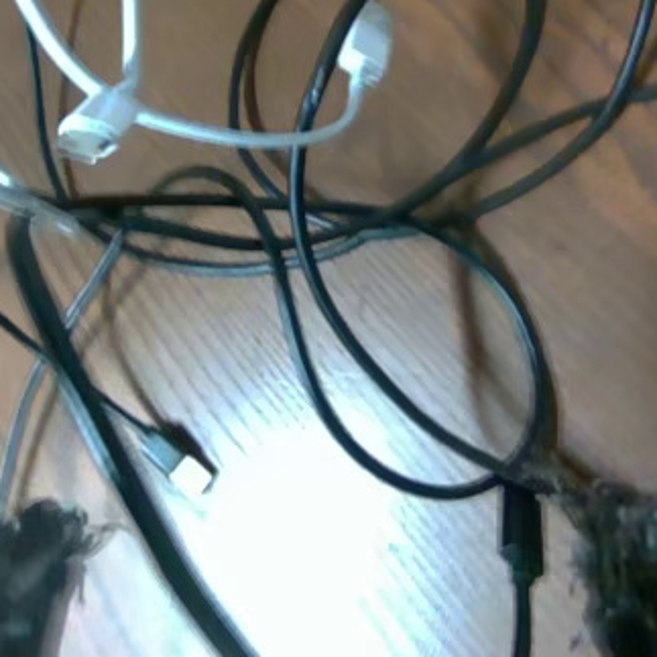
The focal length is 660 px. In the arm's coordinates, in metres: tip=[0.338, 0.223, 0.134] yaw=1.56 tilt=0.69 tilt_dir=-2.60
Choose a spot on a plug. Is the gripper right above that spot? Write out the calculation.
Plug: at (369, 41)
Going straight down, the gripper lands at: (477, 478)
Gap right in the image: about -0.033 m
Gap up in the image: about 0.160 m
Image right, in the arm's axes = (cos(yaw), sin(yaw)) = (cos(1.56), sin(1.56)) = (0.011, 1.000)
Image up, in the arm's axes = (-sin(yaw), cos(yaw)) = (-1.000, 0.011)
Move = gap right * image right + gap up * image up = -0.033 * (0.011, 1.000) + 0.160 * (-1.000, 0.011) = (-0.160, -0.031) m
Goal = tip + move = (0.338, 0.223) + (-0.160, -0.031) = (0.178, 0.192) m
Distance to move = sqrt((-0.160)^2 + (-0.031)^2) = 0.163 m
Lined up (within 0.02 m)? 0.163 >= 0.02, so no
